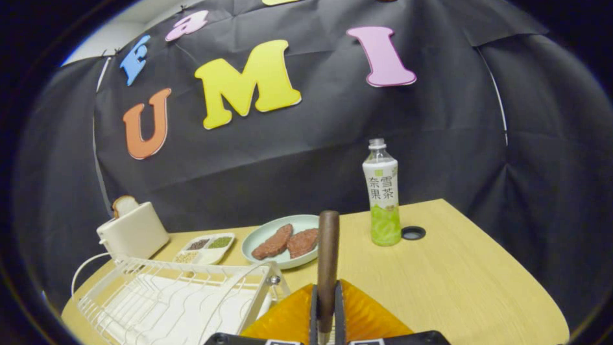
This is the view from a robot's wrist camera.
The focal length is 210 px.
> How far away from the viewer does the spoon near (x=327, y=258) sit? (Unit: mm)
110 millimetres
> Estimate the distance from the camera to the point at (x=492, y=174). (Unit: mm)
536 millimetres
> i need the depth for the point at (x=161, y=163)
(Unit: mm)
688 millimetres
> Could you estimate how far the point at (x=311, y=134) is from the camera? (Unit: mm)
610 millimetres
